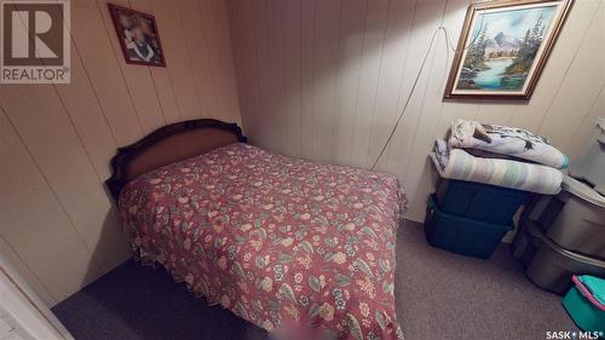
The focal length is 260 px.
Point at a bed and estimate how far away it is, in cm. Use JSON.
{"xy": [264, 231], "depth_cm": 131.6}
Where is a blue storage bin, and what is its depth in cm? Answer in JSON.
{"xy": [479, 200], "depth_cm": 162.4}
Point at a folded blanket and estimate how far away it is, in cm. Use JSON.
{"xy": [497, 172], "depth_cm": 147.0}
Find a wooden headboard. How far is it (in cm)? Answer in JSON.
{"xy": [170, 149], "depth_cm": 188.5}
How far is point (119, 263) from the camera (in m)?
1.801
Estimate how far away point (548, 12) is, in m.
1.391
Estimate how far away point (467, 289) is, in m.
1.599
